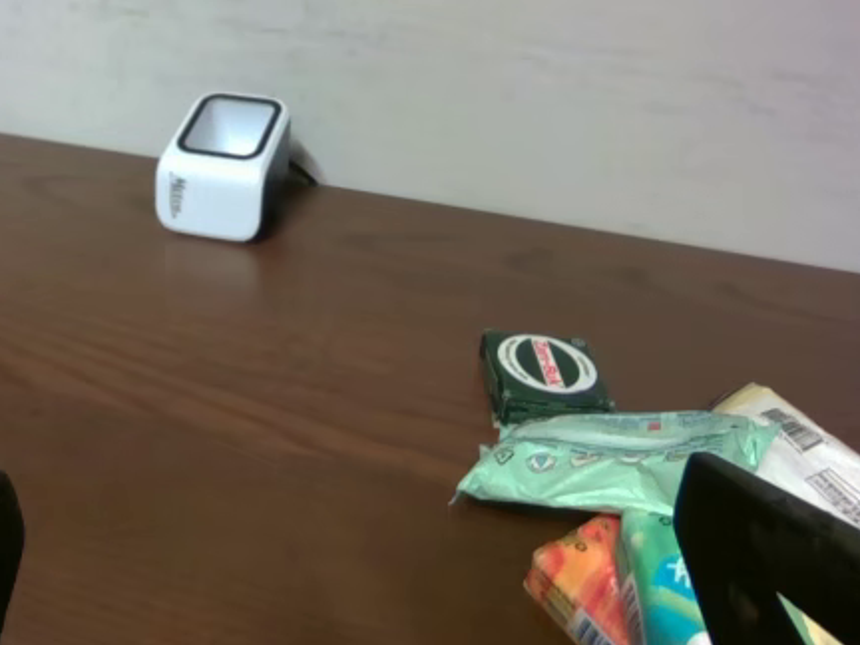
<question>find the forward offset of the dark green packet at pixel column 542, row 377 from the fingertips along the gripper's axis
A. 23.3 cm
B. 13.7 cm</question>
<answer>A. 23.3 cm</answer>
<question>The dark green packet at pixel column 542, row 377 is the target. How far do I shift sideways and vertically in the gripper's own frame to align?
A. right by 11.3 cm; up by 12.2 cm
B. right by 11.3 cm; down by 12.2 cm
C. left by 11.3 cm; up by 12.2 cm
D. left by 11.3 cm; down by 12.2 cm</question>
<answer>B. right by 11.3 cm; down by 12.2 cm</answer>
